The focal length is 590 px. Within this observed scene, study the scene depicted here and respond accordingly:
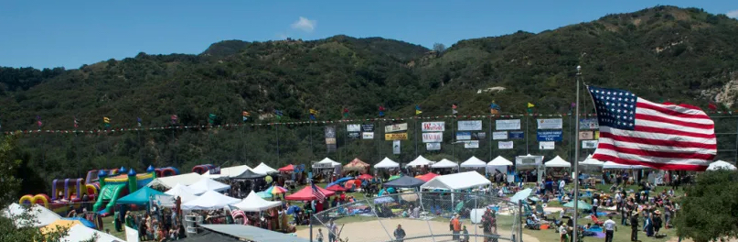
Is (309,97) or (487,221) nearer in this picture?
(487,221)

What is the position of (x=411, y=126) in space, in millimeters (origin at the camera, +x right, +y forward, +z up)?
(4094, 56656, -566)

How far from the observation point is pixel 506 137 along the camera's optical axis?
3975cm

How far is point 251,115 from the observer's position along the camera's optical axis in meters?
67.4

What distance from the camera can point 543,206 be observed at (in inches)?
1050

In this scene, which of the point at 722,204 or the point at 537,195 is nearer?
the point at 722,204

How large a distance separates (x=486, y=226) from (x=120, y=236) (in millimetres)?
15844

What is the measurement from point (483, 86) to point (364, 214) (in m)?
67.8

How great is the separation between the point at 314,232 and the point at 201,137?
1499 inches

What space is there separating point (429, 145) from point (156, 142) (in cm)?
2427

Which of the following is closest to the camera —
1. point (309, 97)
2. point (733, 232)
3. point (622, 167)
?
point (733, 232)

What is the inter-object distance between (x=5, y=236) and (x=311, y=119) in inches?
1436

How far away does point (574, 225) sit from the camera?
10.3 meters

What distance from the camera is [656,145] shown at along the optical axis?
11.2 meters

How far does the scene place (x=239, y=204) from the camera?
2220cm

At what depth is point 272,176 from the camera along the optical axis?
39.5m

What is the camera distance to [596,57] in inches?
3034

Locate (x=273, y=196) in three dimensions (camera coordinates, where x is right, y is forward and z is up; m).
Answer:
(-4.89, 30.58, -3.88)

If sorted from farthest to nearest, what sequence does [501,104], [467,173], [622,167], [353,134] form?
[501,104], [353,134], [622,167], [467,173]

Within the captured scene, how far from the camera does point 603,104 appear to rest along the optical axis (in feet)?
36.9

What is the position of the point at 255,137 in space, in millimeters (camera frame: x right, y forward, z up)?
(-9360, 49094, -1321)

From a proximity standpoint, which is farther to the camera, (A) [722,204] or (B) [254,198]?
(B) [254,198]

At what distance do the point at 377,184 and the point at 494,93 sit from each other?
37.1 meters
